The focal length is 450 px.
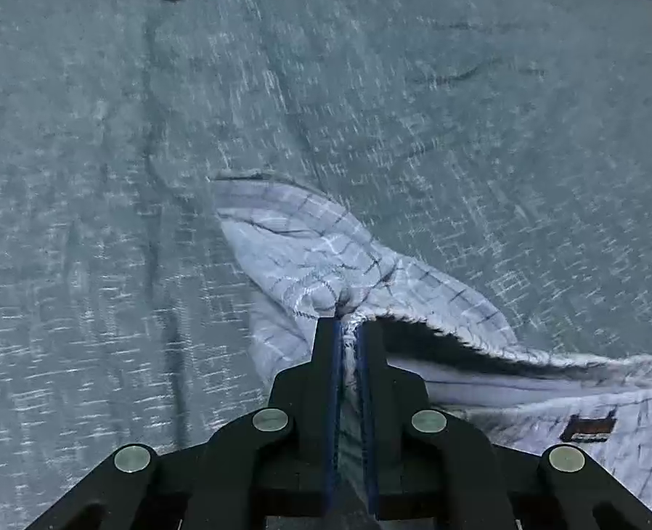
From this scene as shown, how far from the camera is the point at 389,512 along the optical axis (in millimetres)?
69

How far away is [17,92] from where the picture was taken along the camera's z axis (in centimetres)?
29.2

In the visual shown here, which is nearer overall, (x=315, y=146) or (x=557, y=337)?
(x=557, y=337)

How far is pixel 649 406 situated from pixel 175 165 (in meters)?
0.319

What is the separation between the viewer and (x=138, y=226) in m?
0.244

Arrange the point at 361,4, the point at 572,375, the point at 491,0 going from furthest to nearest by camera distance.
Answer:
1. the point at 491,0
2. the point at 361,4
3. the point at 572,375

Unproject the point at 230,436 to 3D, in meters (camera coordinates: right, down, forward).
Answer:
(-0.017, 0.031, 0.076)

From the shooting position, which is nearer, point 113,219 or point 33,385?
point 33,385

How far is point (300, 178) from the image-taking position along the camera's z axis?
0.276 m

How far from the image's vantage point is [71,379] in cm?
19.2

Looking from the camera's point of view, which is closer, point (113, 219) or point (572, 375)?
point (572, 375)

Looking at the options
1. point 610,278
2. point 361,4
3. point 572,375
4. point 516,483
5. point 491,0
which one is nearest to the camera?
point 516,483

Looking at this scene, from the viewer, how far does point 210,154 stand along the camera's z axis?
11.05 inches

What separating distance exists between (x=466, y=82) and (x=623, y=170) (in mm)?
164

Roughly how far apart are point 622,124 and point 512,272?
256mm

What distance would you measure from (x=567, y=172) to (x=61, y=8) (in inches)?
20.84

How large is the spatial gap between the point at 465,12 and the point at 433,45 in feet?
0.355

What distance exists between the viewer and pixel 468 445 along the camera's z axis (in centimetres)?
7.1

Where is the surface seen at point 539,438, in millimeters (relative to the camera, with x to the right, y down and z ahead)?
(87, 74, 162)

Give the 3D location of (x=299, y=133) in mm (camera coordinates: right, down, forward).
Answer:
(-19, -91, 301)

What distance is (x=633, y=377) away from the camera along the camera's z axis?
0.640 ft

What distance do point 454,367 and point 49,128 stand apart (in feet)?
1.020

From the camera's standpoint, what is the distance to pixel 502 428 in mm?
153
